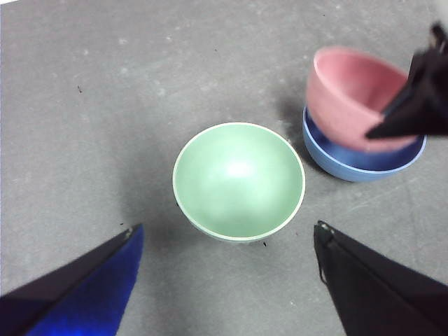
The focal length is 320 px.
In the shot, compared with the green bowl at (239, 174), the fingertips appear lower.
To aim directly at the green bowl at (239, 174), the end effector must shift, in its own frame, down.
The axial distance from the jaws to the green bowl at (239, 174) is 29cm.
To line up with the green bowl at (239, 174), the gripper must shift right.
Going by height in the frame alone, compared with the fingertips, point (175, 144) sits higher.
